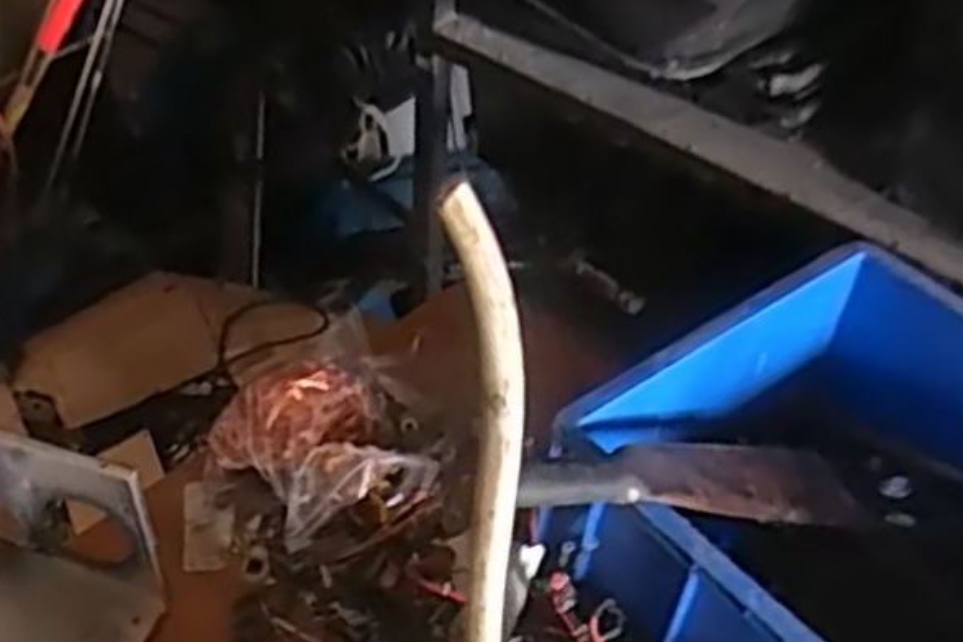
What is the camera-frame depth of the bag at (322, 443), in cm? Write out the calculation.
Edge pixels: (207, 442), (437, 470)
Physical size parallel to the image plane ≈ 20.3 cm
Apparent size = √((437 - 207)² + (470 - 442)²) = 232 px
Focal length ≈ 1130 px
Depth = focal length · physical size / apparent size = 1130 · 20.3 / 232 = 98.9 cm
